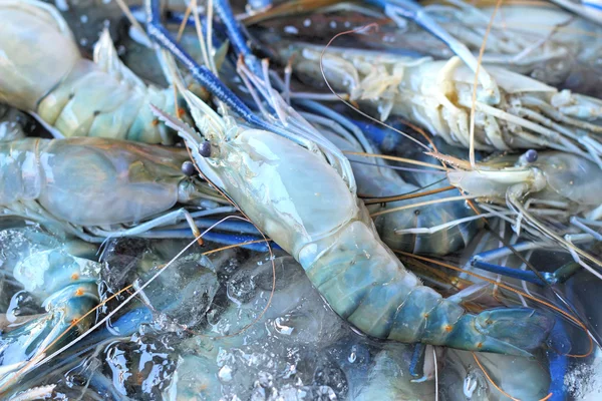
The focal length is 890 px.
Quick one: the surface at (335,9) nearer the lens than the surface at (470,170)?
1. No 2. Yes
1

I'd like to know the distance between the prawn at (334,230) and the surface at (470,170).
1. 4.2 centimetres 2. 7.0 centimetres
2

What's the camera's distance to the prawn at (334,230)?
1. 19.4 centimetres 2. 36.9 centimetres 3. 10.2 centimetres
2

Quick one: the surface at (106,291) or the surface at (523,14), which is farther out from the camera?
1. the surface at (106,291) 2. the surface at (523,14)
2

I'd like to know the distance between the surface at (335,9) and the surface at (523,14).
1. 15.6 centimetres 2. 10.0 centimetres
2

